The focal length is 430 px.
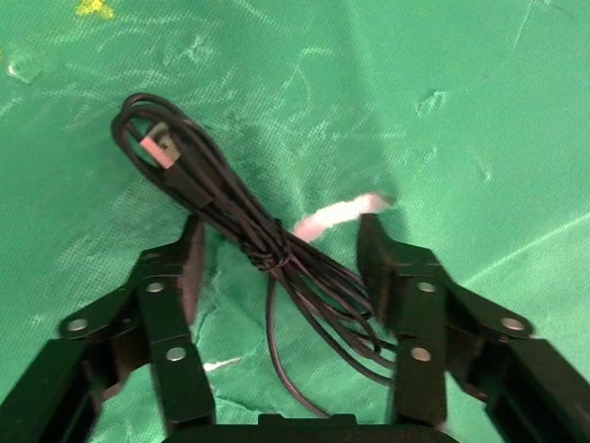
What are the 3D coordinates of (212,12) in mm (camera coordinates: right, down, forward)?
(-31, -78, 158)

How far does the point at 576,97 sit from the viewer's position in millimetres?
204

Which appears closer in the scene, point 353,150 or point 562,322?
point 353,150

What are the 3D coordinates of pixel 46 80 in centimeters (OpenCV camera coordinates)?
(-8.7, -4.9, 14.3)

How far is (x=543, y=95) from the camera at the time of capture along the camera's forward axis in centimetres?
20.0

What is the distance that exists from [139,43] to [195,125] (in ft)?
0.121

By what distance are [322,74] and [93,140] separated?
0.091 metres

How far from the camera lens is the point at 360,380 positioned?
19.1 cm

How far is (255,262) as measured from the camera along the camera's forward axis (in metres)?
0.162

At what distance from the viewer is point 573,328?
21.9cm

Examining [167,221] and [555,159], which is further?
[555,159]

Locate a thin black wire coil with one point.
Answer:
[251,228]

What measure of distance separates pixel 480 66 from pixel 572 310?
4.90 inches

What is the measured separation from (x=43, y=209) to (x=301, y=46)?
0.114 m

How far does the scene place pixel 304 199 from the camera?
17.4 centimetres

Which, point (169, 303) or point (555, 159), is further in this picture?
point (555, 159)

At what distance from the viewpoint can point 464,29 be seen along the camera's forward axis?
18.6cm

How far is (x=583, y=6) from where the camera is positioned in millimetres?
201
